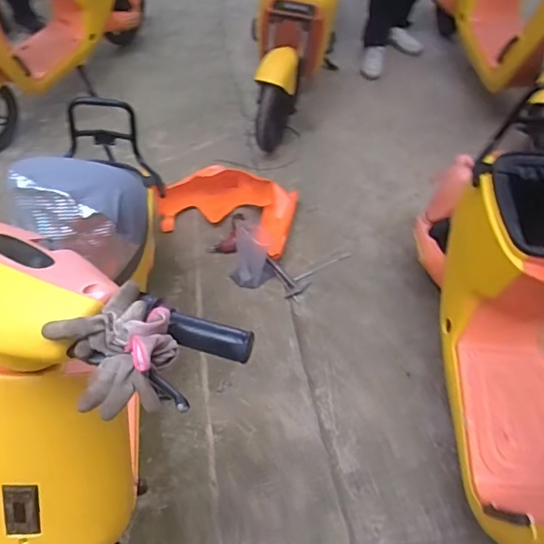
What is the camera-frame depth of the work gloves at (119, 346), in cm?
50.4
